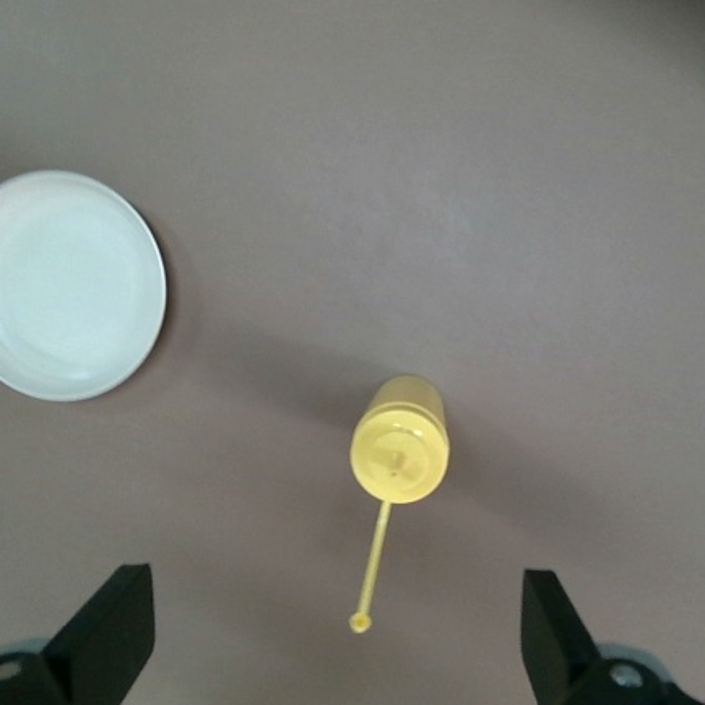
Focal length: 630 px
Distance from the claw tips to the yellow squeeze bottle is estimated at 0.23 m.
